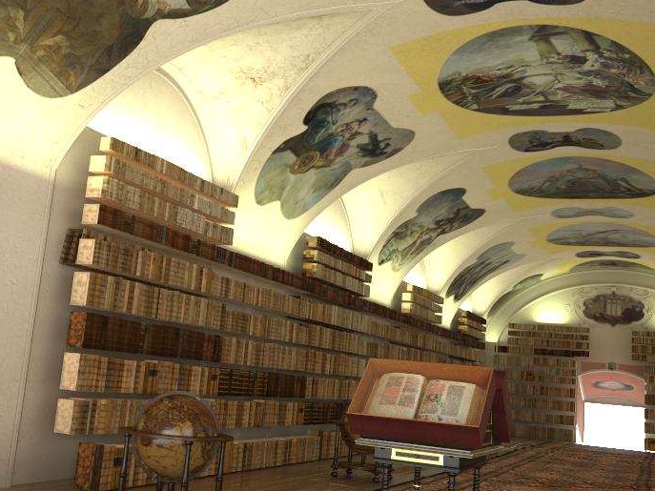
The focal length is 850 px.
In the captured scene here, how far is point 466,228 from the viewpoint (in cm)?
2612

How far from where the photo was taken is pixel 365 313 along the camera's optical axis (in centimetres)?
2278

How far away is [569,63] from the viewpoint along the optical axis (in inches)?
585

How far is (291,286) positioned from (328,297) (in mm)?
2129

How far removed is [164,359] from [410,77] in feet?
21.7

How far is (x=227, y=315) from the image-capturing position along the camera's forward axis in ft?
49.0

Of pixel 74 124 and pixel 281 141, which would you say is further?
pixel 281 141

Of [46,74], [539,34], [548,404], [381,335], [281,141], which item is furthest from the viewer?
[548,404]

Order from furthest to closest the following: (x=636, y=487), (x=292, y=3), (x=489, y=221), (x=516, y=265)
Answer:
(x=516, y=265) → (x=489, y=221) → (x=636, y=487) → (x=292, y=3)

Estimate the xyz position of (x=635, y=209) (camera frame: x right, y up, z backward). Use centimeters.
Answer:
(902, 107, -2524)

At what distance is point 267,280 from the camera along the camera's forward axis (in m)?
16.9

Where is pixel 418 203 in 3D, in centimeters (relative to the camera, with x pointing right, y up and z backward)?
(235, 110, -2216)

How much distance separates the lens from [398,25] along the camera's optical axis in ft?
43.7

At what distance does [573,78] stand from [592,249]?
18.6 meters

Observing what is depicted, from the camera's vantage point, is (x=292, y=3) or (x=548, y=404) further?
(x=548, y=404)

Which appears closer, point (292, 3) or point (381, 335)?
point (292, 3)

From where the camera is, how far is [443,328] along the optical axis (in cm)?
2979

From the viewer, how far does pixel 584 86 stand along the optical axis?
1585 cm

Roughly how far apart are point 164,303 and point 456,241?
675 inches

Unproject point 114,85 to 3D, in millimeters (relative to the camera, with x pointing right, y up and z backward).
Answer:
(-2943, 2218, -11519)

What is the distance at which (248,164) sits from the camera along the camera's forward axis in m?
15.3

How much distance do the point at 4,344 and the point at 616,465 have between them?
19.3 meters

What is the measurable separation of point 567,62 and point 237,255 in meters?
6.72
